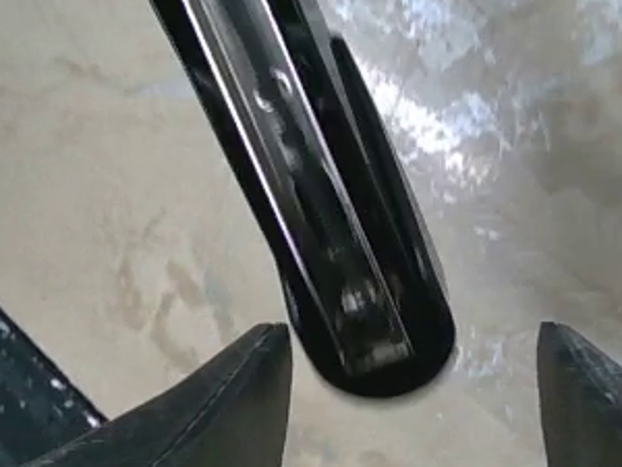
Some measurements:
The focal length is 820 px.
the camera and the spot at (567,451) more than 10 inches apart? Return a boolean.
False
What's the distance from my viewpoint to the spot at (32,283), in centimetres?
32.3 centimetres
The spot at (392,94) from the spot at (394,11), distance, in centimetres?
2.3 centimetres
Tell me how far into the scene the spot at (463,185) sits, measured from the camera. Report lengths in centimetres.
22.8 centimetres
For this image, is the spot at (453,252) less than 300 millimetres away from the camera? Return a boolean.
True
